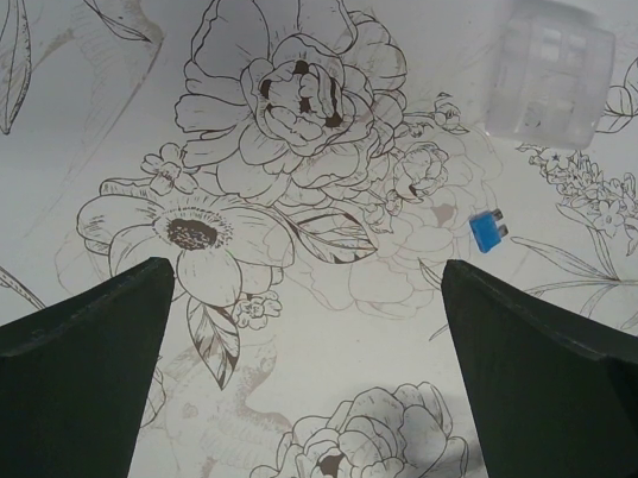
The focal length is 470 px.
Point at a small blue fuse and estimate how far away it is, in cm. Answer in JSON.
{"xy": [486, 231], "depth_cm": 25.2}
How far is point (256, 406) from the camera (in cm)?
24.5
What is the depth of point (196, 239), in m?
0.221
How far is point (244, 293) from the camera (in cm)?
23.2
